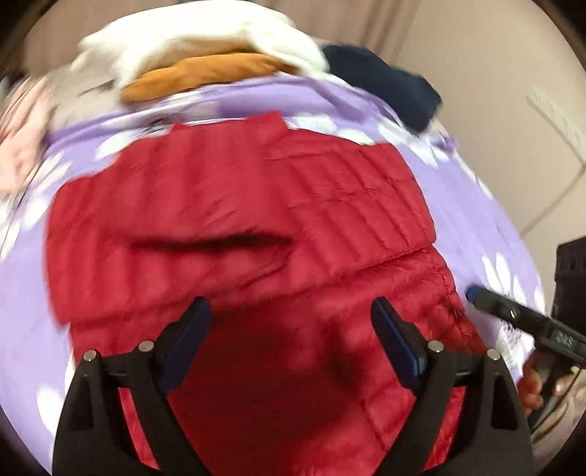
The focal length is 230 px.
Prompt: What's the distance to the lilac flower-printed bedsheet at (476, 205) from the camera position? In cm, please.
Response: Roughly 35.4 centimetres.

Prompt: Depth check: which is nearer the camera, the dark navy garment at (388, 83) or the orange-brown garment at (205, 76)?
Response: The orange-brown garment.

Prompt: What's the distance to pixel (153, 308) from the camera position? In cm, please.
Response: Roughly 13.3 centimetres.

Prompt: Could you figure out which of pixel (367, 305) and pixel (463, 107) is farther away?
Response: Pixel (463, 107).

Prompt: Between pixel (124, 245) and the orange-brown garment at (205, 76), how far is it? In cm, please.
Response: Roughly 31.1 centimetres.

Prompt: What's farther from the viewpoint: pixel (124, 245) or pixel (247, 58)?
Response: Pixel (247, 58).

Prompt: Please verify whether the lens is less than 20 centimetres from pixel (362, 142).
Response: No.

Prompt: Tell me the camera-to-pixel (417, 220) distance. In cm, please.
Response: Roughly 24.5 centimetres.

